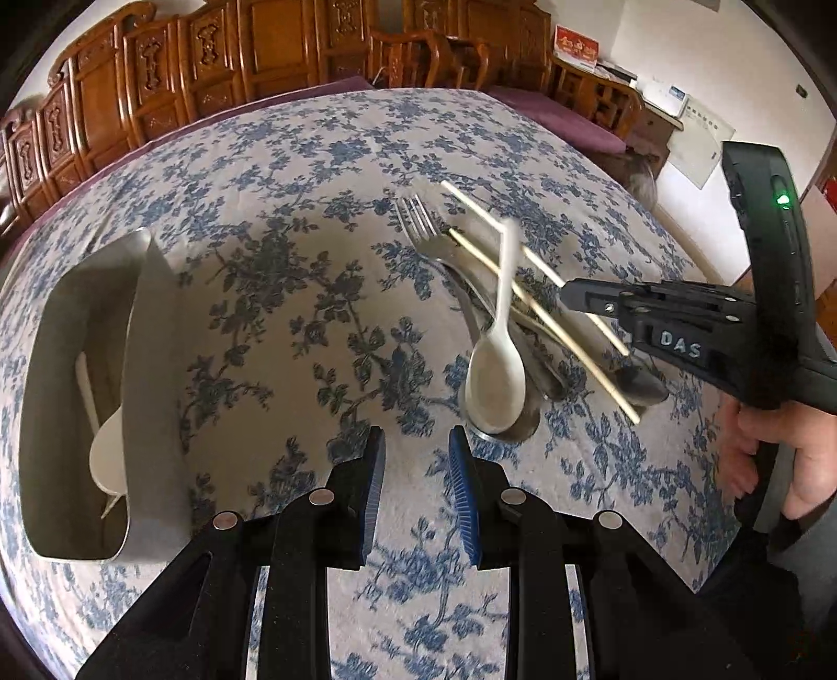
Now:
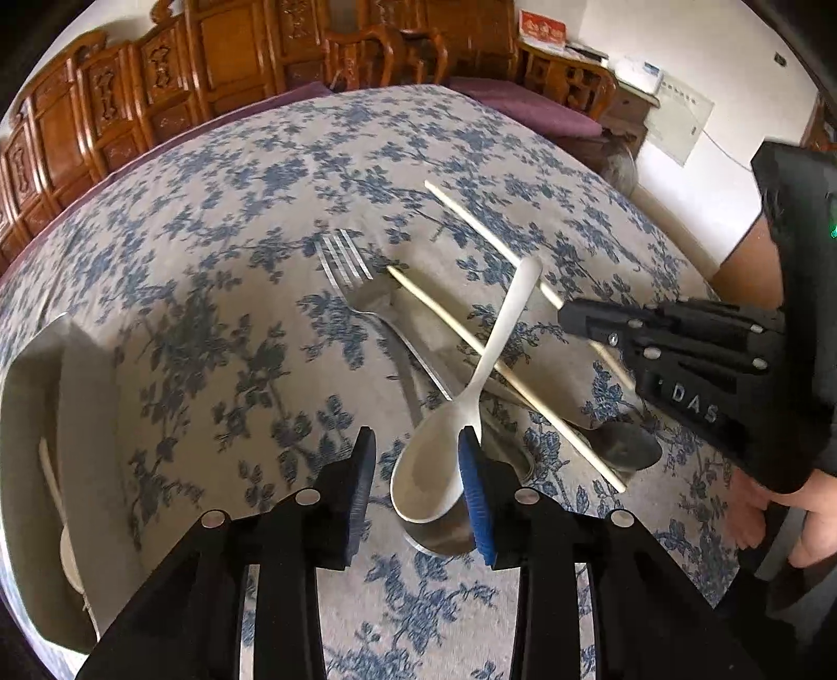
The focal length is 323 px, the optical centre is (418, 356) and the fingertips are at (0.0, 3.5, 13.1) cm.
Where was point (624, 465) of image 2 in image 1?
[638, 400]
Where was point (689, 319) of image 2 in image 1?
[672, 292]
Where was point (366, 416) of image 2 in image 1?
[434, 335]
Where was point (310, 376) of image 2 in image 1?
[384, 302]
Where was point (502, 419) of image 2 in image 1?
[542, 350]
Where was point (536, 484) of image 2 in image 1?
[568, 405]
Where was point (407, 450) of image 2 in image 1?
[467, 366]
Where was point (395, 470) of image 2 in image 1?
[459, 377]
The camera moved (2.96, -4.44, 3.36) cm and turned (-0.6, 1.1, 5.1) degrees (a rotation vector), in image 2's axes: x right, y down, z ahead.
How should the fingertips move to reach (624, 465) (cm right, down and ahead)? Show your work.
Match in image 1: (638, 400)
Lens distortion: too large to triangulate
Depth by eye ≈ 13.8 cm
Right of the camera ≈ 10.9 cm
Down from the camera ≈ 5.8 cm
From the fingertips = (right, down, depth) - fingertips = (10.9, 5.8, 13.8) - (0.0, 3.5, 13.1) = (10.9, 2.3, 0.7) cm
Would the fingertips close on that exact spot? no
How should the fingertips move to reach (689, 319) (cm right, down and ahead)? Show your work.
Match in image 1: (672, 292)
Lens distortion: too large to triangulate
Depth by eye ≈ 11.7 cm
Right of the camera ≈ 13.5 cm
Down from the camera ≈ -1.8 cm
From the fingertips = (right, down, depth) - fingertips = (13.5, -1.8, 11.7) - (0.0, 3.5, 13.1) = (13.5, -5.3, -1.4) cm
Would the fingertips close on that exact spot? no
